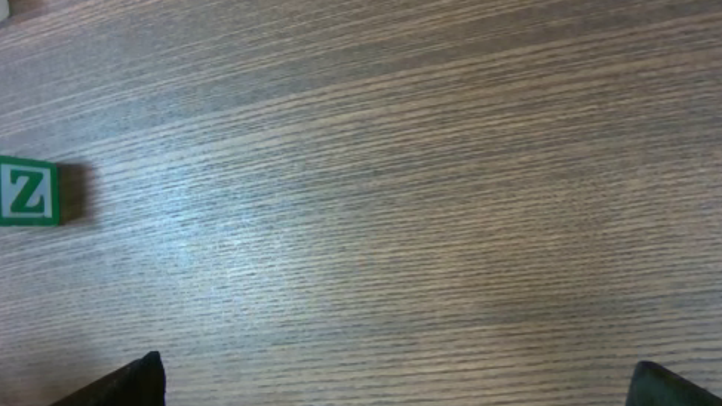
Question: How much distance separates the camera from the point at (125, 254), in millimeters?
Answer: ~221 mm

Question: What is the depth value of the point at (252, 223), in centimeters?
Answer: ~20.3 cm

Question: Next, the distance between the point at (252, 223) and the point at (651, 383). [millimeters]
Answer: ~156 mm

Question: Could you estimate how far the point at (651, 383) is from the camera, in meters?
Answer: ~0.083 m

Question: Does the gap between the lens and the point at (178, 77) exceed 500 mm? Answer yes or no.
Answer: no

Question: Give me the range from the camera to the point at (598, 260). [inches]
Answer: ~6.5 in

